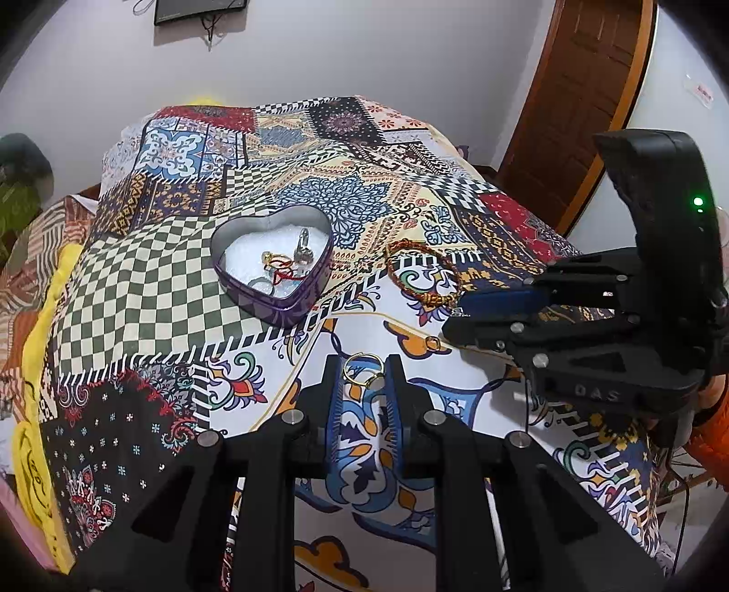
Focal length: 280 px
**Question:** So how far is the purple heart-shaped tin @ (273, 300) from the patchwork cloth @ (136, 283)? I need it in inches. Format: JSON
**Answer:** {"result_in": 5.6}

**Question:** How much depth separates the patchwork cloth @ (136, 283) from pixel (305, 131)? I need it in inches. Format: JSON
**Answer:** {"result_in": 15.3}

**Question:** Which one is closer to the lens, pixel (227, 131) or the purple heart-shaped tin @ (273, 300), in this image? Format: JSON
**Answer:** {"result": "purple heart-shaped tin @ (273, 300)"}

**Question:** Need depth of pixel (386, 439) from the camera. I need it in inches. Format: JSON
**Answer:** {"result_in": 4.7}

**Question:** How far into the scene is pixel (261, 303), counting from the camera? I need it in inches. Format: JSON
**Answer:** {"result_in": 7.1}

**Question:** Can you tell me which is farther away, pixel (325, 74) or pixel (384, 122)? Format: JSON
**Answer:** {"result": "pixel (325, 74)"}

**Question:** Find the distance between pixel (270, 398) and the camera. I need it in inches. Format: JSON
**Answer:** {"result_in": 6.2}

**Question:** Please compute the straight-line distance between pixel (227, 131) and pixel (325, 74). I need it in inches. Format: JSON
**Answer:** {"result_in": 36.2}

